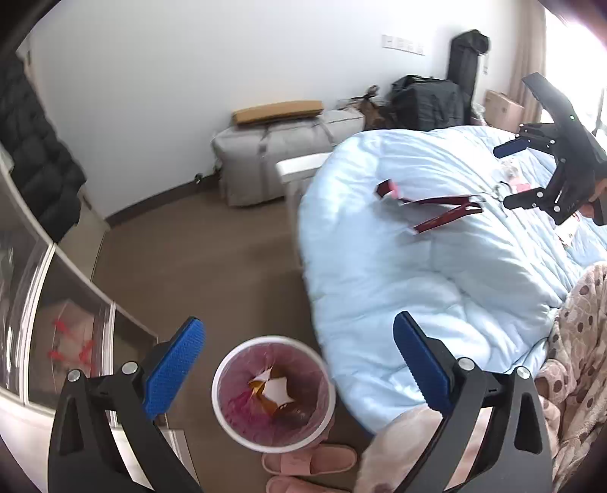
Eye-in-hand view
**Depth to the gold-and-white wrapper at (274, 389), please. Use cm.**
Around 53.8 cm.

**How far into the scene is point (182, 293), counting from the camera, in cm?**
Around 87.1 cm.

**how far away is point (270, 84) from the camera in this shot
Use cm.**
Around 93.4 cm.

